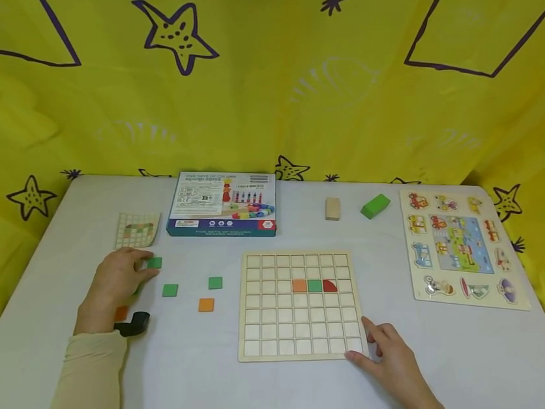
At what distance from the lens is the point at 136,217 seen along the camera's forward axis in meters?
0.673

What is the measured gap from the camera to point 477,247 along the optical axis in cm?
63.2

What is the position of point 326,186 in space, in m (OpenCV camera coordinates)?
(0.129, -0.047, 0.736)

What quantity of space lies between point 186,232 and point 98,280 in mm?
184

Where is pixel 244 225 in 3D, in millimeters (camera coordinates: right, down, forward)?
(-57, 48, 637)

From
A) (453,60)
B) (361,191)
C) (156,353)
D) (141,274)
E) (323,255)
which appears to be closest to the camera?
(453,60)

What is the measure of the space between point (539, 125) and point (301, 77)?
0.462 m

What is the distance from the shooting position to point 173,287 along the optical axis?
582 millimetres

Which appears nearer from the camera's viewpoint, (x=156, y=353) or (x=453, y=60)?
(x=453, y=60)

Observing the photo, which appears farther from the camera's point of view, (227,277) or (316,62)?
(227,277)

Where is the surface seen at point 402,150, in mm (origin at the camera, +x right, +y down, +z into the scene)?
(268, -123, 630)

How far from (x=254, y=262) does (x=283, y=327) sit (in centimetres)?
14.9

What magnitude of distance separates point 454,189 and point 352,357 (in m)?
0.500

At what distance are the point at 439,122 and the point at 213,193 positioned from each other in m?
0.473

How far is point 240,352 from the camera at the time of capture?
51.3 cm

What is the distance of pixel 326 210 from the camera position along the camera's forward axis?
691 millimetres

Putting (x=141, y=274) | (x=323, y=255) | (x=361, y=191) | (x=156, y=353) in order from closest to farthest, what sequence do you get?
(x=156, y=353)
(x=141, y=274)
(x=323, y=255)
(x=361, y=191)

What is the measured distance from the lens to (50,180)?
0.699m

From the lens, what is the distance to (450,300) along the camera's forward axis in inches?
22.26

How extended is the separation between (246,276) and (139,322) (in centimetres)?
19.9

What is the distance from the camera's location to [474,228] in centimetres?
65.9

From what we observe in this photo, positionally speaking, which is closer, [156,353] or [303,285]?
[156,353]

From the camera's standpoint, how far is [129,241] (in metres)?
0.637
